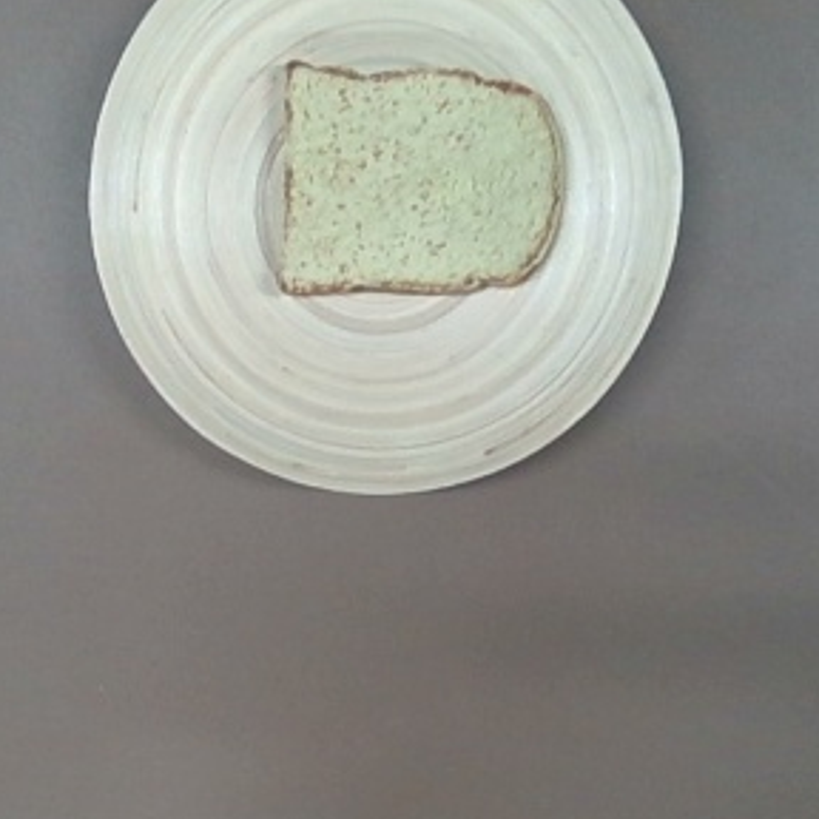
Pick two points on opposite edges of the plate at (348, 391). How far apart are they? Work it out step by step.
Real size ≈ 30.1 cm
Edges: (89, 190), (681, 190)
Apparent size = 681 − 89 = 592 px
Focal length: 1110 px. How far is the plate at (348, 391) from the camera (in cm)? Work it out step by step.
Distance = focal length × real size / apparent size = 1110 × 30.1 / 592 = 56.4 cm
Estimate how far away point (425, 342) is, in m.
0.599
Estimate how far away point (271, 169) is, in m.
0.588
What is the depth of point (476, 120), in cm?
55.6
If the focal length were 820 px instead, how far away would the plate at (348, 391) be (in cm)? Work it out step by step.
Distance = focal length × real size / apparent size = 820 × 30.1 / 592 = 41.7 cm
